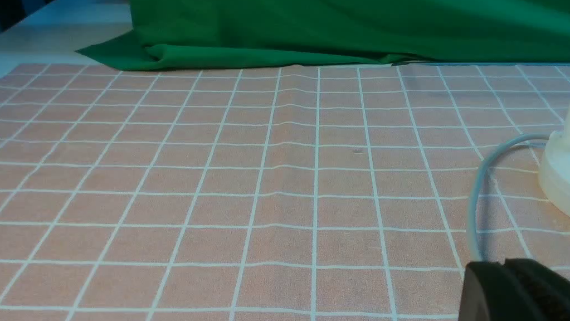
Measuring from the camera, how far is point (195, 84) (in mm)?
574

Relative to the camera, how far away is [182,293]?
0.310 metres

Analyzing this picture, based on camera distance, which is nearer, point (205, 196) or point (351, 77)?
point (205, 196)

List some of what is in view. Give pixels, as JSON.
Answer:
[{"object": "cord", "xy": [473, 200]}]

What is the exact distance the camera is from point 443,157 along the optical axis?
1.401 feet

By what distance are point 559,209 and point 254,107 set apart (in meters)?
0.297

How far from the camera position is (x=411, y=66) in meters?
0.600

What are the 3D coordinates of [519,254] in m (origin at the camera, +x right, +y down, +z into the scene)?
(0.154, 0.062, 0.324)

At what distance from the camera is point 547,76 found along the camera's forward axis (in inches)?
22.15

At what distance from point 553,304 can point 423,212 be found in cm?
27.7

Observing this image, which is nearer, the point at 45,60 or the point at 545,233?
the point at 545,233

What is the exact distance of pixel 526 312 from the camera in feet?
0.300

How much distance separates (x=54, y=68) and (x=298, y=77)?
0.298 metres

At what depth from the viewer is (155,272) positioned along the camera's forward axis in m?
0.327

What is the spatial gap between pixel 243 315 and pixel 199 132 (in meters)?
0.228

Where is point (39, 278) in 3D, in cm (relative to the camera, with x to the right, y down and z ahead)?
(-15.5, 7.5, 32.7)

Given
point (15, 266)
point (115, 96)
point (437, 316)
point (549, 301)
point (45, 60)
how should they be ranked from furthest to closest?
point (45, 60) → point (115, 96) → point (15, 266) → point (437, 316) → point (549, 301)

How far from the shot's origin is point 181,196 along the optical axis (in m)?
0.396
